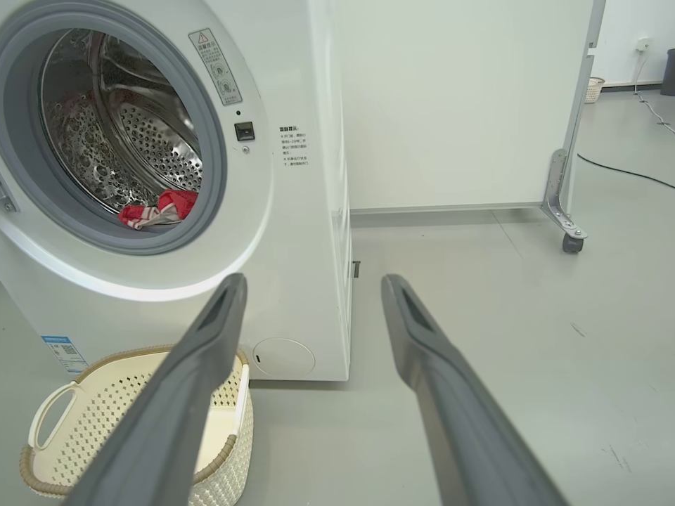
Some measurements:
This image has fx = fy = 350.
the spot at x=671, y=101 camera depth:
202.4 cm
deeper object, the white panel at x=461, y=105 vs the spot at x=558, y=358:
the white panel at x=461, y=105
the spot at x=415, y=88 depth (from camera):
83.5 cm
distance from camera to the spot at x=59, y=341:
55.2 cm
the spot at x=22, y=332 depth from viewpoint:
75.2 cm
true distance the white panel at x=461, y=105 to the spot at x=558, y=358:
58.6 cm
